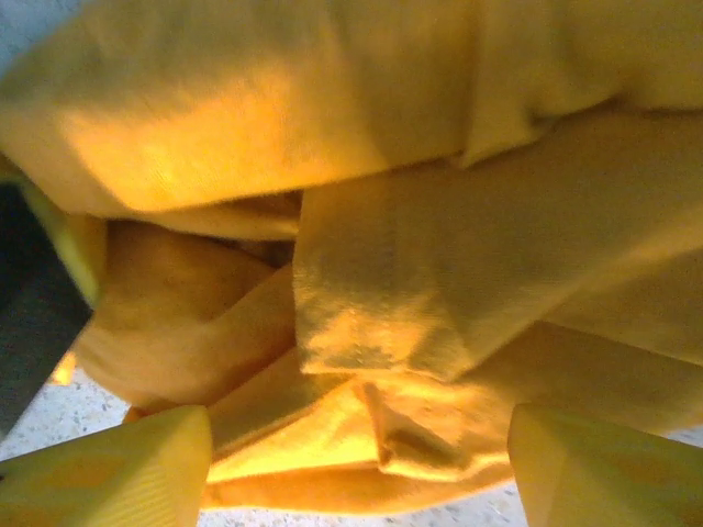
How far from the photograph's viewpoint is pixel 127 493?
6.3 cm

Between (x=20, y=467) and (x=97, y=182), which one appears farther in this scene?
(x=97, y=182)

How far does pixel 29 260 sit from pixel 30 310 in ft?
0.036

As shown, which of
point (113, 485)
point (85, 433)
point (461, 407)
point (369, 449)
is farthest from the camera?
point (85, 433)

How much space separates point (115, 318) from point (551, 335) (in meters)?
0.114

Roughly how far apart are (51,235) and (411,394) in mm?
91

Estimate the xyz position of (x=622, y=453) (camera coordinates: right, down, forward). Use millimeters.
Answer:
(44, 30, 69)

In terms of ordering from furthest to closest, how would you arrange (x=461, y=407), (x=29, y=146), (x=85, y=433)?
(x=85, y=433)
(x=461, y=407)
(x=29, y=146)

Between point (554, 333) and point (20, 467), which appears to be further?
point (554, 333)

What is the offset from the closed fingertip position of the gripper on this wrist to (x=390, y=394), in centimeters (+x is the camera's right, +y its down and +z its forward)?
(0.8, -0.2, 1.6)

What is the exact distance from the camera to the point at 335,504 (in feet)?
0.474

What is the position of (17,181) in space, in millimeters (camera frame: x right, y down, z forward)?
(-69, -18, 87)

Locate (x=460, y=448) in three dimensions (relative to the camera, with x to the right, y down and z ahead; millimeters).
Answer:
(28, 47, 111)

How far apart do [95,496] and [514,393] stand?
86mm

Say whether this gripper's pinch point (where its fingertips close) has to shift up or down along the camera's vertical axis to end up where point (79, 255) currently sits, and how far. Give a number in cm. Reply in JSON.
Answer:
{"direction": "up", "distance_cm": 3.8}

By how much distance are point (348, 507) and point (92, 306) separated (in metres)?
0.102

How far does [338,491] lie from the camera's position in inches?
5.71

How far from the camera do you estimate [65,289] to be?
0.324ft

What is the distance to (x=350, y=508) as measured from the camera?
0.469ft

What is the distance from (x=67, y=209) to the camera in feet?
0.316

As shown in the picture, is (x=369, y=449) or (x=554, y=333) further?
(x=369, y=449)

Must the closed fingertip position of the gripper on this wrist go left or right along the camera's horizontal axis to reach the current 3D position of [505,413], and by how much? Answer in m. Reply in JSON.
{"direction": "right", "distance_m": 0.036}

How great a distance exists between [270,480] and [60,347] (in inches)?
3.37

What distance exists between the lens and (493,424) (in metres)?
0.106

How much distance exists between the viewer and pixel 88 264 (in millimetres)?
104

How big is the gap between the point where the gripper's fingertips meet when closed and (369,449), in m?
0.040

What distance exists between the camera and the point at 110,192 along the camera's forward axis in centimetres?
9.2
